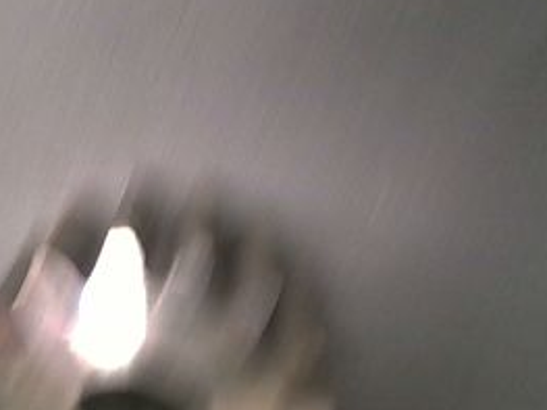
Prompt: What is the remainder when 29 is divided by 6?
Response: The remainder is five

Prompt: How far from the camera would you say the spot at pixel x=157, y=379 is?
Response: 0.092 metres

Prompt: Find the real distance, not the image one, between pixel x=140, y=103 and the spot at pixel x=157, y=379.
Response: 0.036 metres

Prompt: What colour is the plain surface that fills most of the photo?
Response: The plain surface is grey.

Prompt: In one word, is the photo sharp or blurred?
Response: Blurred

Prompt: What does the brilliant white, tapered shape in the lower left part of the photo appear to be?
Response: A bright light or glare

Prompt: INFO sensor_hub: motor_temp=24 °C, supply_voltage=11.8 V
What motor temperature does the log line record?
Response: The log line records a motor temperature of 24 °C.

